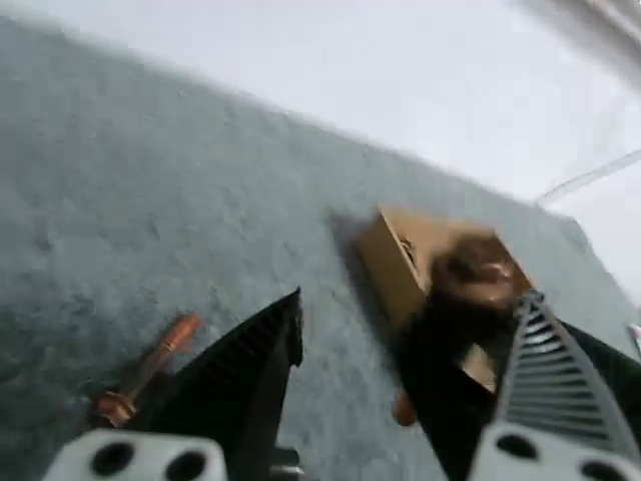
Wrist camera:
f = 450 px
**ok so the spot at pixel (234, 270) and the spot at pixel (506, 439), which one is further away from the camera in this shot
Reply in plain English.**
That's the spot at pixel (234, 270).

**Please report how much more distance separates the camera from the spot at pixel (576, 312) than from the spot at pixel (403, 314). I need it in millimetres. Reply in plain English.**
Around 154 mm deeper.

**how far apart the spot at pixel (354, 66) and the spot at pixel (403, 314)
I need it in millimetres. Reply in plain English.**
About 263 mm apart.

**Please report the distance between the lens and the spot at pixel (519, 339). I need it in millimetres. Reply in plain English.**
Depth: 101 mm.

